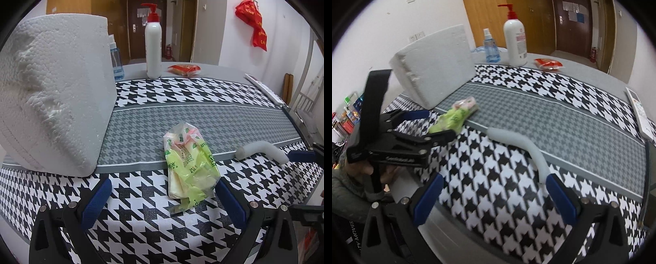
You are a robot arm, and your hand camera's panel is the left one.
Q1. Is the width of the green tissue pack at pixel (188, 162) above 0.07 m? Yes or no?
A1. No

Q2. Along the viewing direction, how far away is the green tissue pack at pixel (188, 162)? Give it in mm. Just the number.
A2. 106

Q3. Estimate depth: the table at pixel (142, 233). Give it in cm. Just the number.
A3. 9

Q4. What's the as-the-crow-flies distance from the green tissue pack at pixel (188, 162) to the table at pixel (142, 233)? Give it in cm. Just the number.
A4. 8

